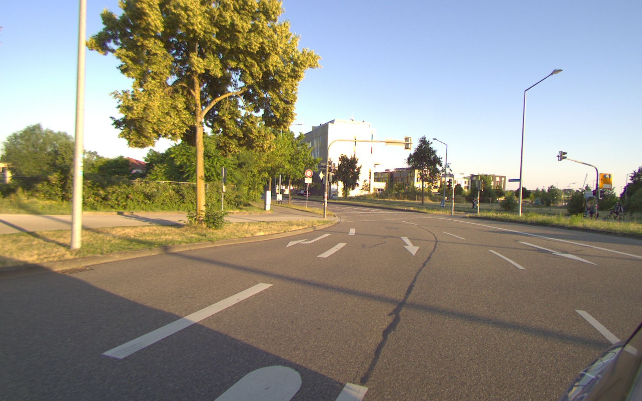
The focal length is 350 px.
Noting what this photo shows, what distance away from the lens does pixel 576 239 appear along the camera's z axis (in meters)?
14.0

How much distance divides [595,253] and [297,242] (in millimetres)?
8642

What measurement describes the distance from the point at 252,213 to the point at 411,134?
13368 millimetres

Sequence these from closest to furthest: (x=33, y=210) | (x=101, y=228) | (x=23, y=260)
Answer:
1. (x=23, y=260)
2. (x=101, y=228)
3. (x=33, y=210)

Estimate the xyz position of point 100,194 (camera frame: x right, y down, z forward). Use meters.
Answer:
(-13.25, -0.35, 20.62)

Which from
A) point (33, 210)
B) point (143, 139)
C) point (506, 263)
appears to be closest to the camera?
point (506, 263)

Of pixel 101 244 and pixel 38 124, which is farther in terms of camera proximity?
pixel 38 124

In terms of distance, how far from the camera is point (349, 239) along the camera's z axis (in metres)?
12.2

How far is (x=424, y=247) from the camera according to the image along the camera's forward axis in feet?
35.1

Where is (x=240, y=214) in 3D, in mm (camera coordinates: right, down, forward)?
(-4890, 828, 21134)

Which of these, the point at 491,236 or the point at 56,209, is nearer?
the point at 491,236

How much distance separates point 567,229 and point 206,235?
17909 mm

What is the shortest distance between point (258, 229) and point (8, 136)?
285ft

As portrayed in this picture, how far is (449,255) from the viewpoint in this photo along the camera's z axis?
9.21m

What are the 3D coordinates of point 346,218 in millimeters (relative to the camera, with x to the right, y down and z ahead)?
(1743, 1166, 23817)

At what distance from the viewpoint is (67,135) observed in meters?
77.8

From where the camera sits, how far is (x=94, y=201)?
2107cm

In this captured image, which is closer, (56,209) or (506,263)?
(506,263)

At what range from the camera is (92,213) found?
1562 cm

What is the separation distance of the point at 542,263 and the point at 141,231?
38.1 ft

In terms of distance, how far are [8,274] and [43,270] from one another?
512 mm

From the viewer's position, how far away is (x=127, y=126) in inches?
381

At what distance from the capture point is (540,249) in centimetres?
1091
